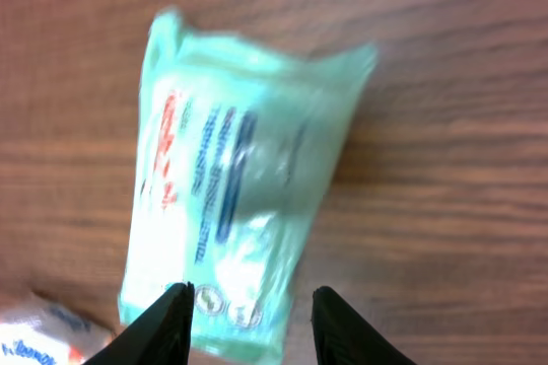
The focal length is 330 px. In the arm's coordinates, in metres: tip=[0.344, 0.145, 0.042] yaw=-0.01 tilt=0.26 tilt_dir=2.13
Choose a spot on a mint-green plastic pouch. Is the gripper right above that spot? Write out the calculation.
Mint-green plastic pouch: at (236, 183)
Going straight down, the gripper lands at: (265, 259)
Gap right in the picture: about -0.009 m
Gap up in the picture: about 0.030 m
Picture right, in the arm's axes = (cos(yaw), sin(yaw)) = (cos(-0.01), sin(-0.01)) = (1.000, -0.010)
Picture up, in the arm's axes = (-sin(yaw), cos(yaw)) = (0.010, 1.000)
Move = gap right * picture right + gap up * picture up = -0.009 * (1.000, -0.010) + 0.030 * (0.010, 1.000) = (-0.009, 0.030) m
Target = tip + move = (0.344, 0.145) + (-0.009, 0.030) = (0.335, 0.175) m
Length of the move = sqrt((-0.009)^2 + 0.030^2) = 0.031 m
Lined up (within 0.02 m)? 0.031 >= 0.02, so no
